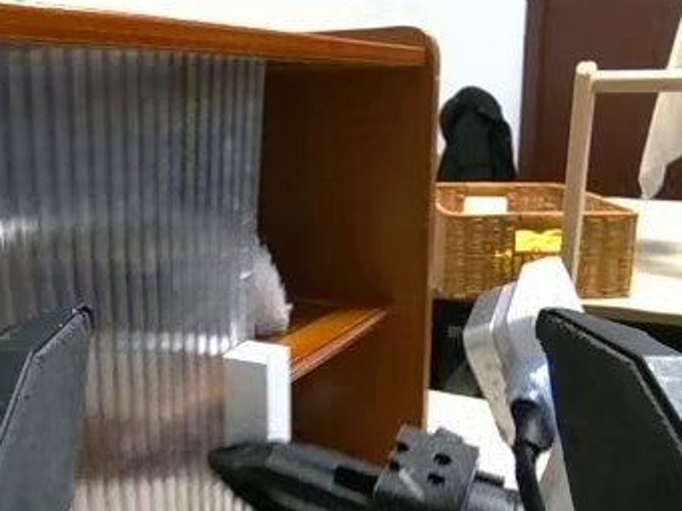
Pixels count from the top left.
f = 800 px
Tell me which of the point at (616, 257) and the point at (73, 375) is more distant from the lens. point at (616, 257)
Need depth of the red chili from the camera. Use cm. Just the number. not visible
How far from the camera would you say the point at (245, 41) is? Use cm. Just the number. 31.7
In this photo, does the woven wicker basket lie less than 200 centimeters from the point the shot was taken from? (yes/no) yes
